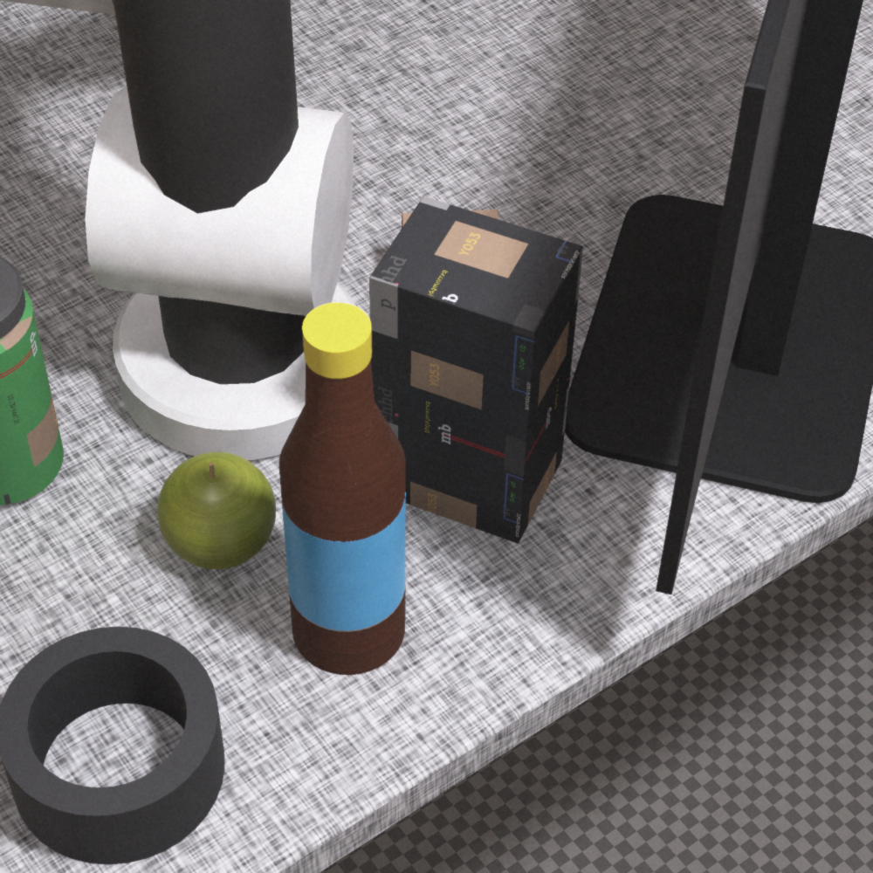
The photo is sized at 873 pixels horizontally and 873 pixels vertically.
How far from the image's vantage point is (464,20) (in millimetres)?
1333

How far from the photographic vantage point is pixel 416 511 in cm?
104.8

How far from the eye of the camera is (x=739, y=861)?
1.720m

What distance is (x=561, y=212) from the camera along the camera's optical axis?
120.6cm

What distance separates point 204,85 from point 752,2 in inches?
23.14

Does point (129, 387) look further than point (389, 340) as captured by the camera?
Yes

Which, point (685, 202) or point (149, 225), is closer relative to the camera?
point (149, 225)

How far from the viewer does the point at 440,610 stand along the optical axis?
1.005m

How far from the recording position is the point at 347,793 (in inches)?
36.73

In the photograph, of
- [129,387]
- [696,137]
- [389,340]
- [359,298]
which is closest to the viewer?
[389,340]

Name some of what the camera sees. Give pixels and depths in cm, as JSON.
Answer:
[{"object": "box", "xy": [475, 361], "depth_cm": 93.8}]

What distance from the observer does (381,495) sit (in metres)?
0.876

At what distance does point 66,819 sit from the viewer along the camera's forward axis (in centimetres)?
87.7

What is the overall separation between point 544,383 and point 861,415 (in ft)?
0.744

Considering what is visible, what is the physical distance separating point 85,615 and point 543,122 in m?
0.479

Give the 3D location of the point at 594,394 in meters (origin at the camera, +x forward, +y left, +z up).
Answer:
(1.093, -0.092, 0.025)

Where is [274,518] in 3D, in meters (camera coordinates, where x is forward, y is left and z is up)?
(1.007, 0.087, -0.044)

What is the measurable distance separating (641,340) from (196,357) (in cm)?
26.6
